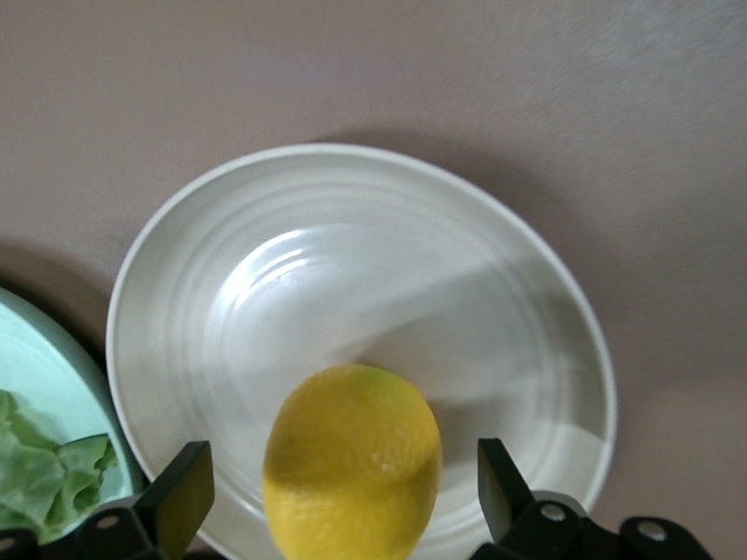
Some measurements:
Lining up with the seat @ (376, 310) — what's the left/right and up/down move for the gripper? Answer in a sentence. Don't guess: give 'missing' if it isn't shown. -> missing
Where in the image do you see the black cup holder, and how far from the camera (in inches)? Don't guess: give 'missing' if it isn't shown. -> missing
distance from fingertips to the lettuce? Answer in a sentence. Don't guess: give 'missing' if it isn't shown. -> That's about 7.0 inches.
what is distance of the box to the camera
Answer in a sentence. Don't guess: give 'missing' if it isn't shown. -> missing
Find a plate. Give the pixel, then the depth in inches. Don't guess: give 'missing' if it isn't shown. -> (349, 263), 6.4 inches
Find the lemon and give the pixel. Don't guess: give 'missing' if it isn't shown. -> (351, 461)
